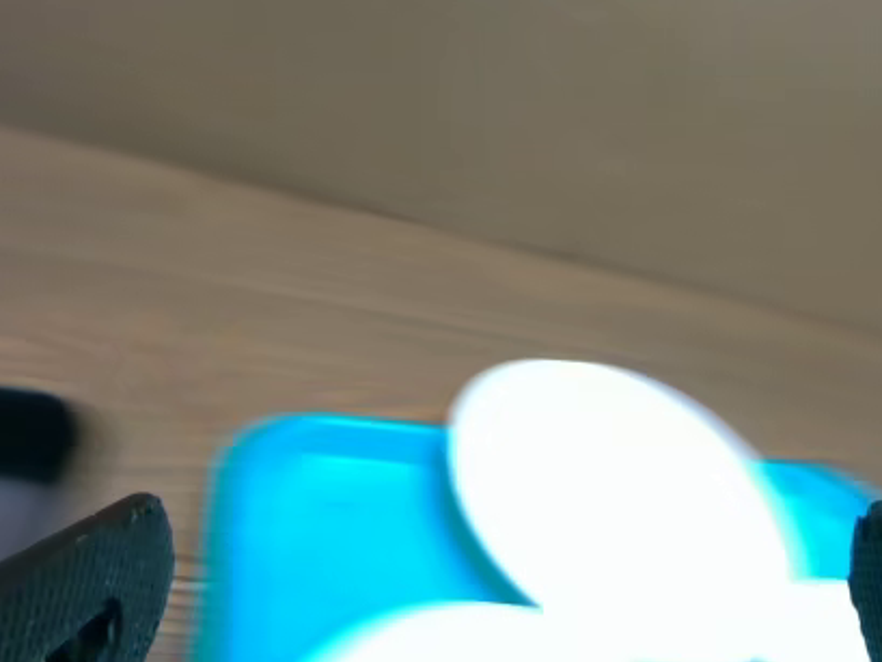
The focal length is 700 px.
The left/right gap between the gripper fingers and the tray located at <305, 509> measures 9 cm to the left.
The forward distance from the fingertips along the approach axis to the tray located at <305, 509> is 17 cm.
